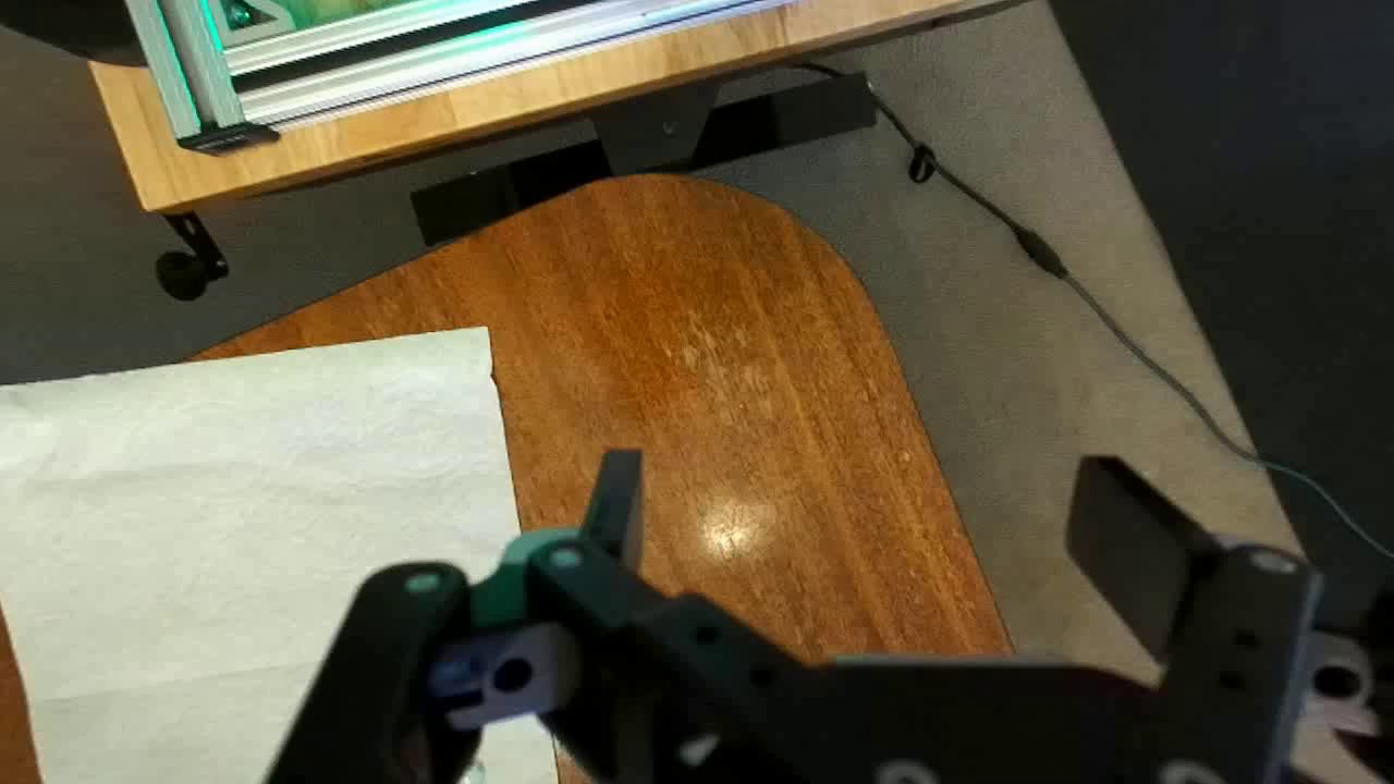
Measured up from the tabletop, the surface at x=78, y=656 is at 0.0 inches.
